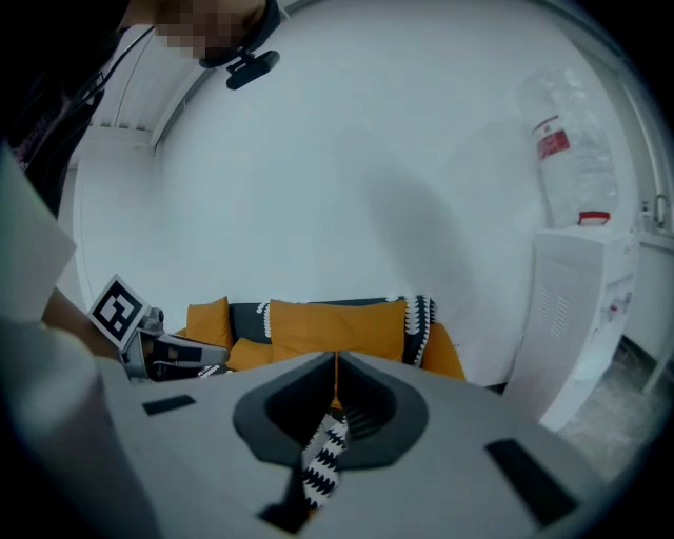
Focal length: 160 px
(1) What depth would a depth sensor at the camera report for point (333, 201)? Report lengths in centimeters. A rough figure will do.
Solution: around 56 centimetres
(2) Which of point (448, 143) and point (201, 270) is the camera farther from?
Solution: point (201, 270)
(3) If you measured from the camera, how much farther would point (236, 188) be than point (382, 202)? Report lengths in centimeters. A rough figure will do.
Solution: around 19 centimetres
(4) Which is the far one, point (323, 182) or point (257, 274)?
Solution: point (257, 274)
